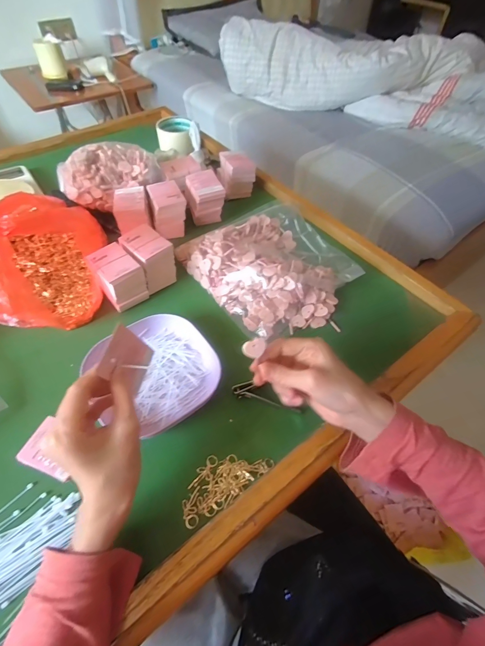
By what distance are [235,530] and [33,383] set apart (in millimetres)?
295

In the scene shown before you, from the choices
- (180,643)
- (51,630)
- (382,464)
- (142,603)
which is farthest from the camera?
(180,643)

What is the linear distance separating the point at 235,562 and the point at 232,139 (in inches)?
53.50

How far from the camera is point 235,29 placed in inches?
45.20

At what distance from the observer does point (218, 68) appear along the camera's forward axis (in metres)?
1.439

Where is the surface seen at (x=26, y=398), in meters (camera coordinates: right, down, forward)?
(-0.258, 0.090, 0.387)

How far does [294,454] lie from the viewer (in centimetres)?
33.2

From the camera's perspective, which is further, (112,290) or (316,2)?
(316,2)

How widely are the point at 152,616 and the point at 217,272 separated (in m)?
0.378

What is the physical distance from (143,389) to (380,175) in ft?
3.199

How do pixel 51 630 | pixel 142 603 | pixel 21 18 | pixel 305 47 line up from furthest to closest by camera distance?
pixel 21 18, pixel 305 47, pixel 142 603, pixel 51 630

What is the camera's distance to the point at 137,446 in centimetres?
26.1

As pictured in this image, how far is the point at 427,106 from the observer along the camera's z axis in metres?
1.117

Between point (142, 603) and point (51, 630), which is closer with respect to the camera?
point (51, 630)

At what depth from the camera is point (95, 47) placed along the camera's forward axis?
1.615 metres

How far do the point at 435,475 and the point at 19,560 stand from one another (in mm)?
388

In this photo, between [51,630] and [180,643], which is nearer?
[51,630]

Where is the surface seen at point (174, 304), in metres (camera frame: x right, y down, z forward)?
(-0.101, -0.028, 0.480)

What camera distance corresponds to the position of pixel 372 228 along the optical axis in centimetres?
100.7

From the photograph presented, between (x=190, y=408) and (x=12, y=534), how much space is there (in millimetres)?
196

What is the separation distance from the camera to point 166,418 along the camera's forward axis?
369 millimetres

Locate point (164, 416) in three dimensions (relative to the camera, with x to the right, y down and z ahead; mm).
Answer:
(-89, 107, 370)

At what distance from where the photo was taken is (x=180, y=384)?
391mm
